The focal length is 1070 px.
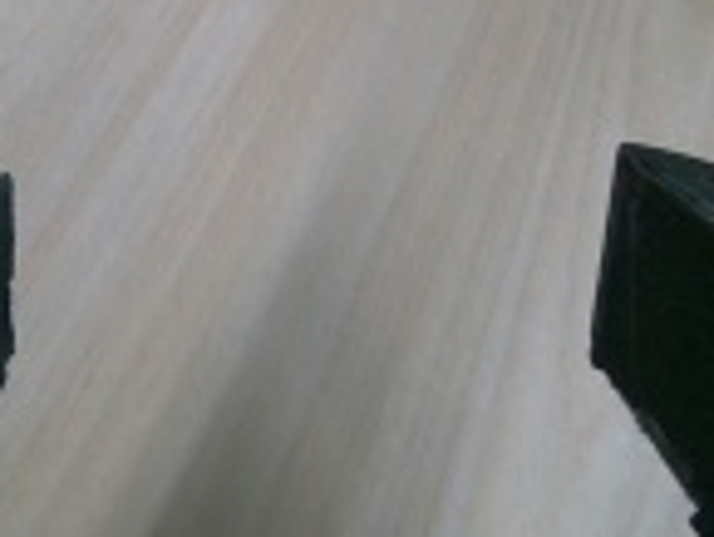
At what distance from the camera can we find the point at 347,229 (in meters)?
0.166

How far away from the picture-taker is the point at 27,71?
16.3 centimetres

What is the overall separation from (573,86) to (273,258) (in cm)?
6.2

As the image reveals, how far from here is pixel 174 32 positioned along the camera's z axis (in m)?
0.171

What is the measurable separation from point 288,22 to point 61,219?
0.052m

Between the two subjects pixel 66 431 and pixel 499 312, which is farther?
pixel 499 312

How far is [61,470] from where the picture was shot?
0.471ft

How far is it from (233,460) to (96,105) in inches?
2.30

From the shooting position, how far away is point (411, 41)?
0.593 feet

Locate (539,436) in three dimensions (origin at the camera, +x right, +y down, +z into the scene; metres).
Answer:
(0.025, 0.023, 0.161)

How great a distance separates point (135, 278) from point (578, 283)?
6.8 centimetres

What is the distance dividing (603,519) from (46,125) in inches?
3.90

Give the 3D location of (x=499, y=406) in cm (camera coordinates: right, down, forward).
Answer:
(2.0, 1.9, 16.1)

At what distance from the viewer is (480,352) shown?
0.537 feet

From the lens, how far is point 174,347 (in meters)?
0.153

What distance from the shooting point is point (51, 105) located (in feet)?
0.530

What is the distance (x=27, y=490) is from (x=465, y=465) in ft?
0.199

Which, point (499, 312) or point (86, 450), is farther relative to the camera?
point (499, 312)

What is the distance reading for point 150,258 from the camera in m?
0.157

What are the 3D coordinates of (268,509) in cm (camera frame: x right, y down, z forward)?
(-1.3, 3.2, 14.8)
